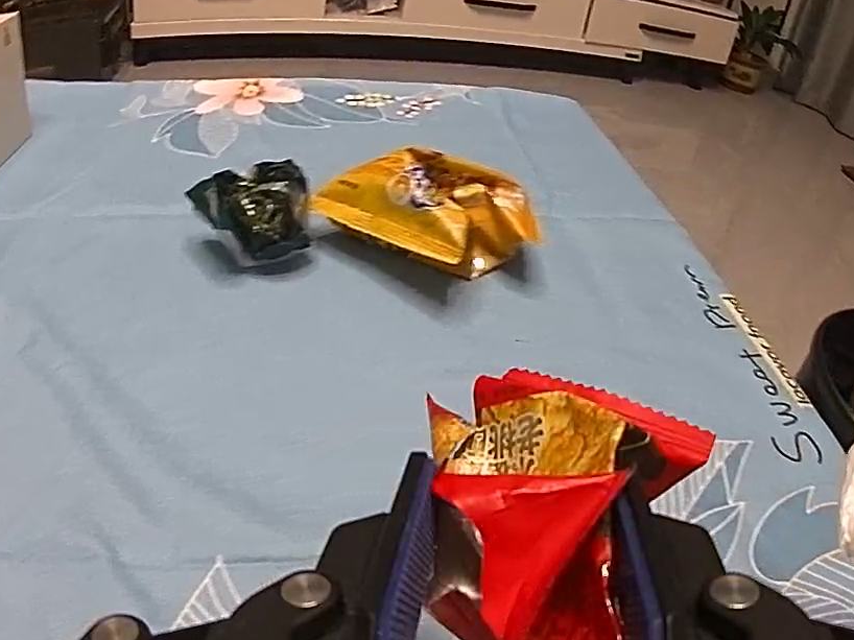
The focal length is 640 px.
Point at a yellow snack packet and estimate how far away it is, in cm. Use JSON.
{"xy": [423, 207], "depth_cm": 36.2}
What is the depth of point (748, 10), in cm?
239.4
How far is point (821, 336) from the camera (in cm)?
41.4
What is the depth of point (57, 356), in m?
0.287
